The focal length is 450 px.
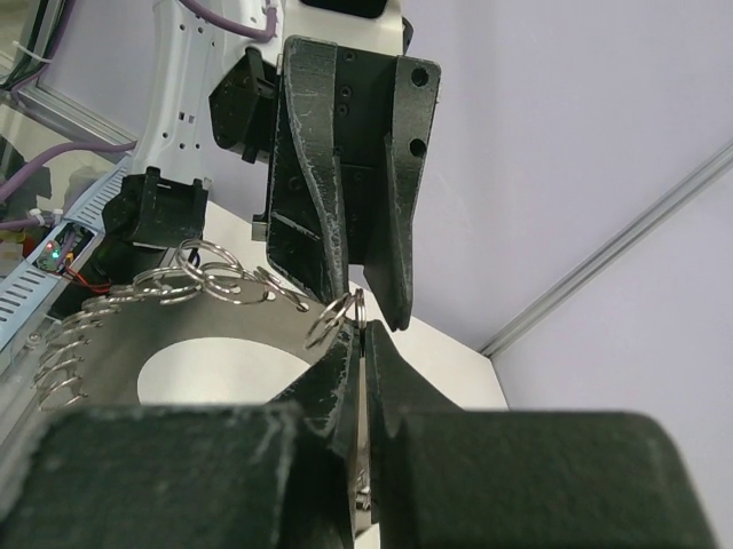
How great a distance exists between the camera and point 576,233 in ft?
2.940

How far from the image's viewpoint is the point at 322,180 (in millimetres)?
174

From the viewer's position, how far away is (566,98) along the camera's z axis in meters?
0.734

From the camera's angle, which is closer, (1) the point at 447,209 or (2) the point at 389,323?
(2) the point at 389,323

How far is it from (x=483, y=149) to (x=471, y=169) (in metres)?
0.042

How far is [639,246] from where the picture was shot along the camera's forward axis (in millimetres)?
868

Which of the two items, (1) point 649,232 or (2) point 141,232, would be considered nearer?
(2) point 141,232

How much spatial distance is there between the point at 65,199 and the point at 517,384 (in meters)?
0.871

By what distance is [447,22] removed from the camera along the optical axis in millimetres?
655

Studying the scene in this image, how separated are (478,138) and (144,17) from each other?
1.777ft

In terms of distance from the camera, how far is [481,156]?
30.91 inches

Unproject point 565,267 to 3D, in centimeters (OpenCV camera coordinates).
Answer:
(41.9, -2.3, 94.5)

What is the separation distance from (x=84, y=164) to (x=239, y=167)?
0.231m

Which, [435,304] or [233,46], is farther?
[435,304]

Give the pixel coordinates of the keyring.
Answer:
[229, 320]

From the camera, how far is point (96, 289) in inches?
18.75

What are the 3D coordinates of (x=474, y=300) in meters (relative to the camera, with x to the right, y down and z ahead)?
(0.235, 0.050, 0.984)

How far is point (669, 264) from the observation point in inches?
31.42
